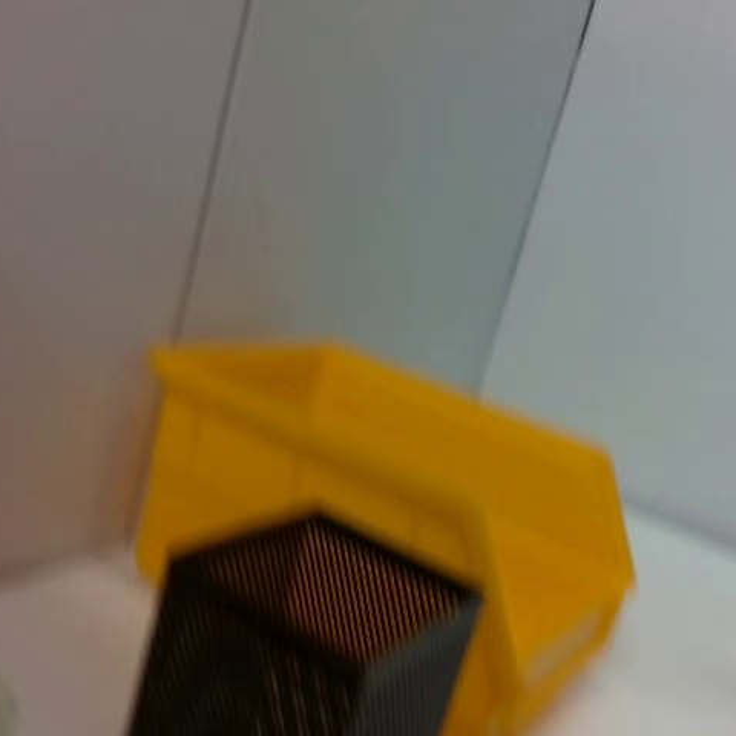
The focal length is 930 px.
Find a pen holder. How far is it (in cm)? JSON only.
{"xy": [295, 629], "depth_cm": 25.5}
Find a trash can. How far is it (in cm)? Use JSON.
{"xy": [387, 460], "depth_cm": 37.8}
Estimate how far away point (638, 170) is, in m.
0.76
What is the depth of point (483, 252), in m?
0.74
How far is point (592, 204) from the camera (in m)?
0.78
